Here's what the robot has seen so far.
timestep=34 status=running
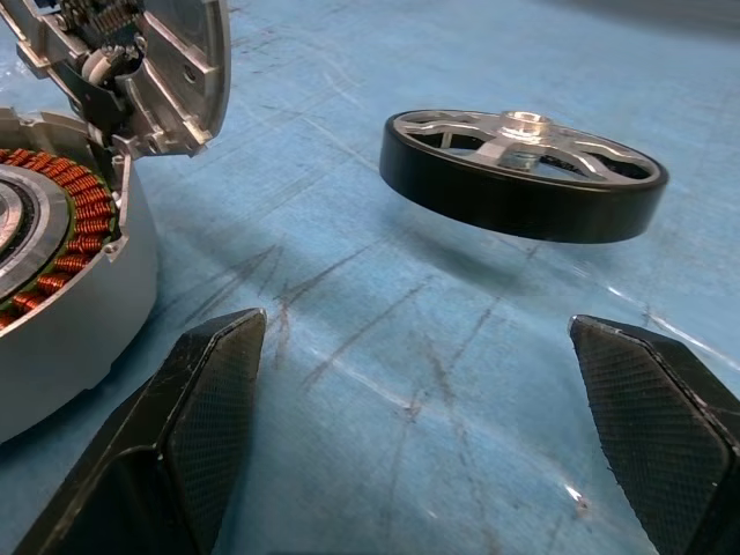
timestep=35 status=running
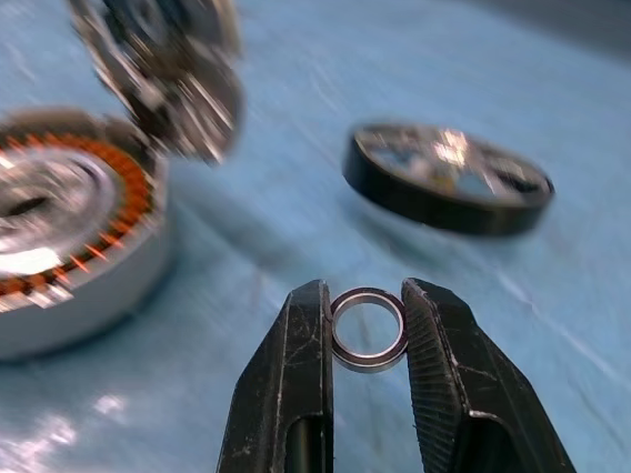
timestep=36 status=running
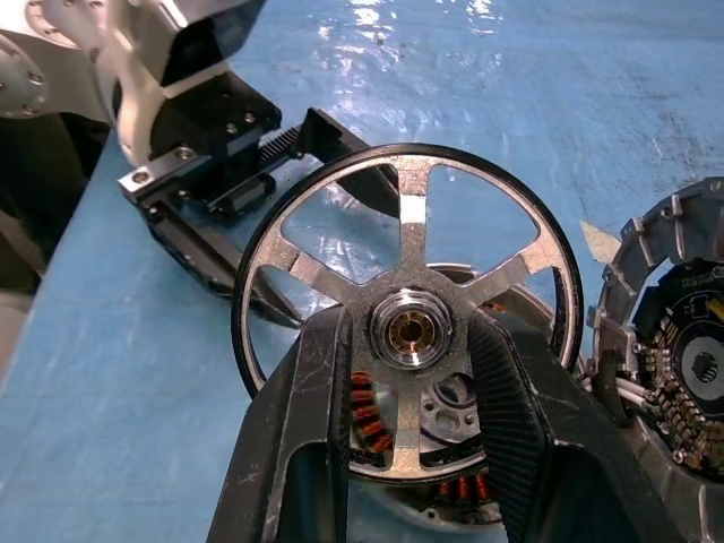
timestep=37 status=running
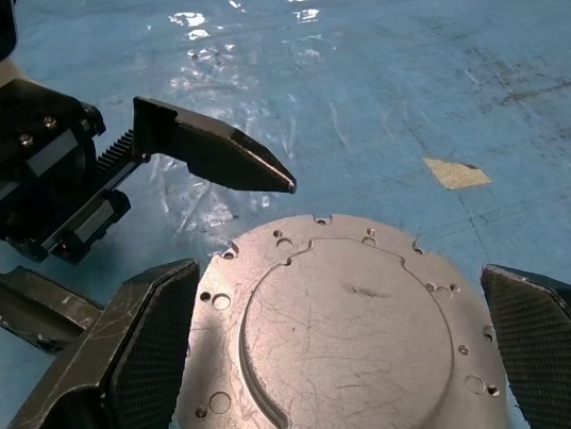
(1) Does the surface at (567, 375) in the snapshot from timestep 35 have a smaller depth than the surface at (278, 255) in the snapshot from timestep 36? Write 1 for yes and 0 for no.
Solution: 0
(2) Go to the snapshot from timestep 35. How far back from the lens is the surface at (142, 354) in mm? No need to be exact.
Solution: 135
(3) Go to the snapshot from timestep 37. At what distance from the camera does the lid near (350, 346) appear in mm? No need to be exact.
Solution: 93
